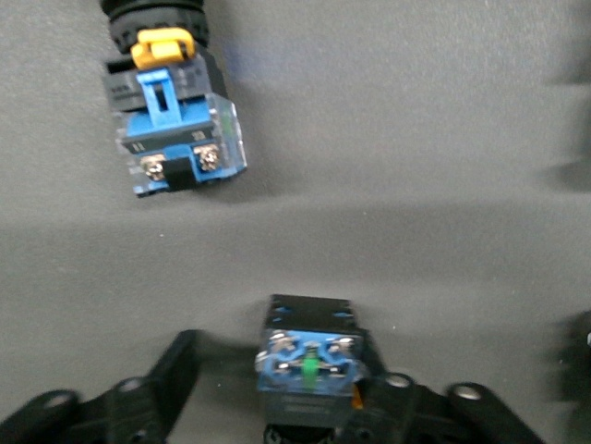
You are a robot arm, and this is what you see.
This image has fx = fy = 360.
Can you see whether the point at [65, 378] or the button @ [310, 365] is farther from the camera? The point at [65, 378]
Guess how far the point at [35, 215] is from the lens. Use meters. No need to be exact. Approx. 0.14 meters
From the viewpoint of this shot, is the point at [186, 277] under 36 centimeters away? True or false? True
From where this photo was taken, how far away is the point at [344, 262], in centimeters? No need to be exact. Approx. 14 centimeters
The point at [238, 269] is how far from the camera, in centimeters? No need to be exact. Approx. 15 centimeters
